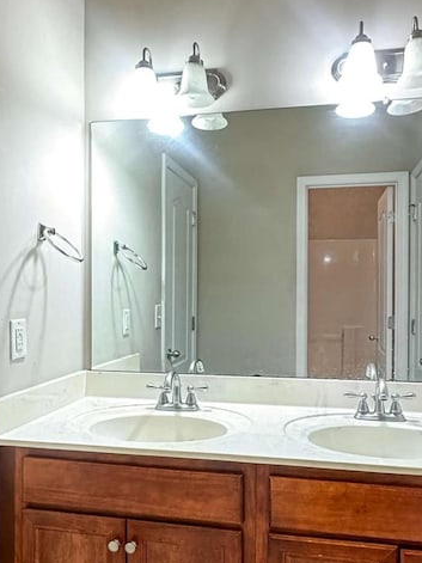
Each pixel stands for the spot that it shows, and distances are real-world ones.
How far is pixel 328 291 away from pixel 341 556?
0.89 metres

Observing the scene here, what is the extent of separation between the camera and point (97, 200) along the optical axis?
2092mm

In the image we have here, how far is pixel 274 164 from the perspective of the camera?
6.39 ft

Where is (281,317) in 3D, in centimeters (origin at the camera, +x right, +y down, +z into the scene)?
(25, 13, 189)

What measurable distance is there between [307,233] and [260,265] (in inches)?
7.8

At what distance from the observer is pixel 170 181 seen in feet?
6.70

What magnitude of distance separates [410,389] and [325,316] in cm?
37

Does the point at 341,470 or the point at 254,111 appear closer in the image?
the point at 341,470

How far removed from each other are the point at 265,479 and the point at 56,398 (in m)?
0.82

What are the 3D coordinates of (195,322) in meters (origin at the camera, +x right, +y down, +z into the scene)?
(-0.06, 0.15, 1.96)

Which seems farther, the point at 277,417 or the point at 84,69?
the point at 84,69

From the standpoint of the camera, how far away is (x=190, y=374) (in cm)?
193

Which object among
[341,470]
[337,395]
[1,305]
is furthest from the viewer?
[337,395]

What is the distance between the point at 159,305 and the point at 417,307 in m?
0.90

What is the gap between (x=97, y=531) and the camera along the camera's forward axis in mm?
1381

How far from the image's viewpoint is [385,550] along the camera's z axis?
1206 millimetres

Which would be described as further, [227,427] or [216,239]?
[216,239]

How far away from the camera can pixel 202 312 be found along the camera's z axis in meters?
1.96

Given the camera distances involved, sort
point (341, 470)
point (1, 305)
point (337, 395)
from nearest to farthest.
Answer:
point (341, 470), point (1, 305), point (337, 395)

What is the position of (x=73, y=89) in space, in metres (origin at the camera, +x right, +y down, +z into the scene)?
(-0.49, -0.67, 2.03)

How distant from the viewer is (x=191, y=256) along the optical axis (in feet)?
6.53

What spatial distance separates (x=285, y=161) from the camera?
1937 millimetres

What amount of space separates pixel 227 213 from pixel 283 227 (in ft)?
0.69
